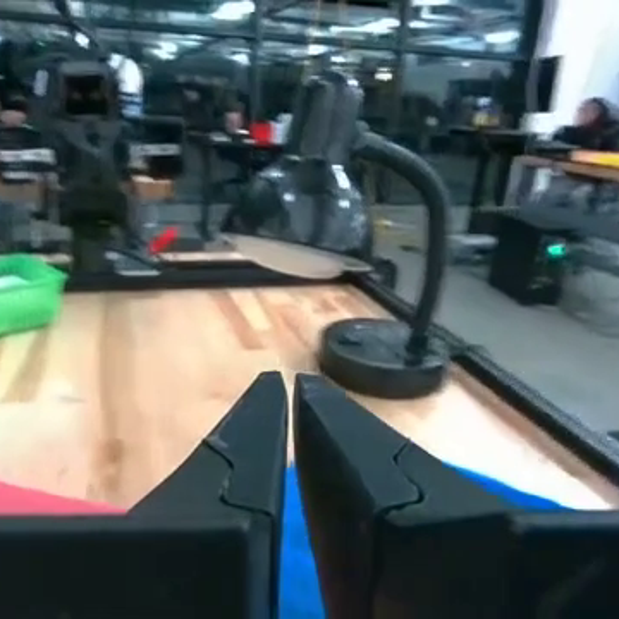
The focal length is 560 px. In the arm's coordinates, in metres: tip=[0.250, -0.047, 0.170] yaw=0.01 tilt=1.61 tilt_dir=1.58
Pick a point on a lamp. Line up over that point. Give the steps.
Lamp: pixel (296, 224)
Spot straight below the gripper: below the image
Offset right in the image ≈ 0.027 m
Offset up in the image ≈ 0.330 m
Image right, in the arm's axes = (cos(yaw), sin(yaw)) = (cos(0.01), sin(0.01)) = (1.000, 0.010)
Image up, in the arm's axes = (-sin(yaw), cos(yaw)) = (-0.010, 1.000)
Move = offset right × image right + offset up × image up = 0.027 × (1.000, 0.010) + 0.330 × (-0.010, 1.000) = (0.024, 0.330) m
Target = tip + move = (0.250, -0.047) + (0.024, 0.330) = (0.274, 0.283) m
Length of the move = √(0.024² + 0.330²) = 0.331 m
Lined up already (within 0.02 m)? 0.331 ≥ 0.02, so no
